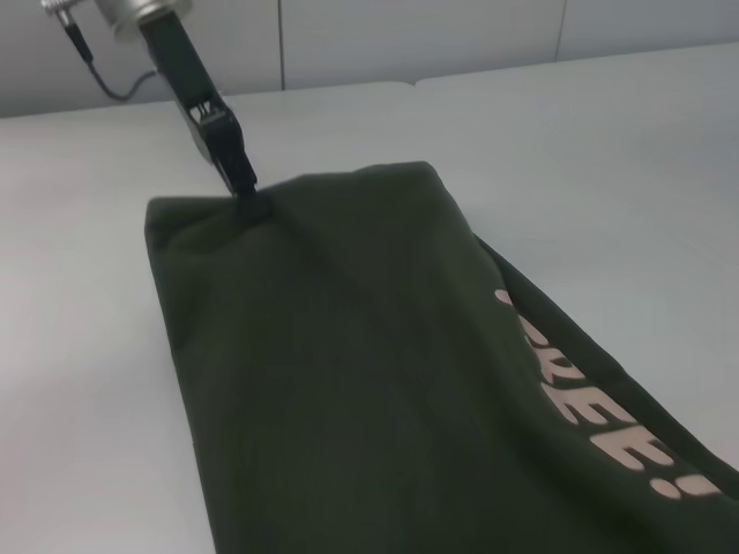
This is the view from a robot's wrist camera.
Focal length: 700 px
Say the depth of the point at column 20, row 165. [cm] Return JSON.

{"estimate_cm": 66.2}

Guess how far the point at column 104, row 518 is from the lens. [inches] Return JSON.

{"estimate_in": 13.7}

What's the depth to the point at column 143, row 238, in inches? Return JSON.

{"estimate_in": 22.2}

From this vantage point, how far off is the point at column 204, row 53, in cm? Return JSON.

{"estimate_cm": 81.1}

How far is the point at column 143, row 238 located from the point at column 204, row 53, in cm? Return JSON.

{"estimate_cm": 33.5}

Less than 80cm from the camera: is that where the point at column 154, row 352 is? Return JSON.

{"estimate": true}

